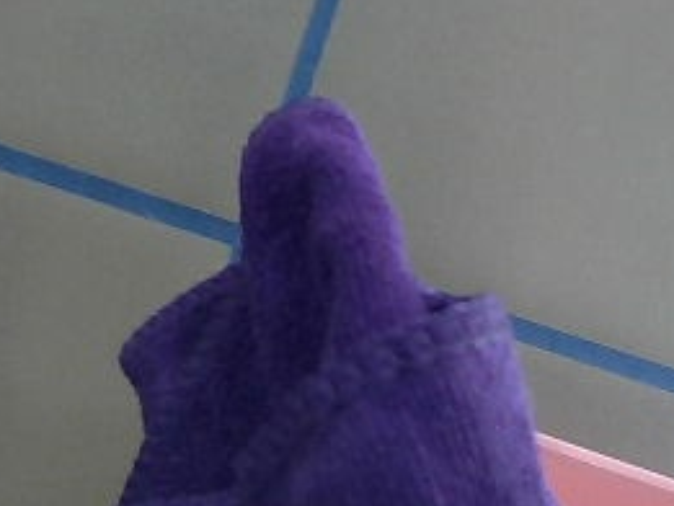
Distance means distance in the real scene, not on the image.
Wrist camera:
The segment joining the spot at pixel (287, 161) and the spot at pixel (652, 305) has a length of 15.4 inches.
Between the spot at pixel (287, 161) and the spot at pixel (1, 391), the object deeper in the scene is the spot at pixel (1, 391).
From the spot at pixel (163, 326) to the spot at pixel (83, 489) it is 11.5 inches.
